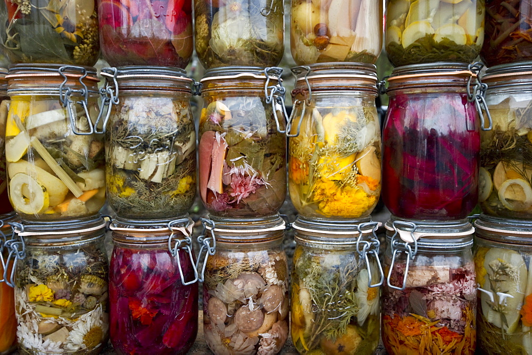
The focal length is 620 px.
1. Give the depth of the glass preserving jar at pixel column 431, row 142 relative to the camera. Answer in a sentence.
The depth of the glass preserving jar at pixel column 431, row 142 is 0.679 m.
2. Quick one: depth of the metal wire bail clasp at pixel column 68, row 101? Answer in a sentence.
From the lens, the metal wire bail clasp at pixel column 68, row 101 is about 0.703 m away.
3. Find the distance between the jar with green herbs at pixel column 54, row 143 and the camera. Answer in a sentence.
Along the camera's viewing axis, the jar with green herbs at pixel column 54, row 143 is 0.700 m out.
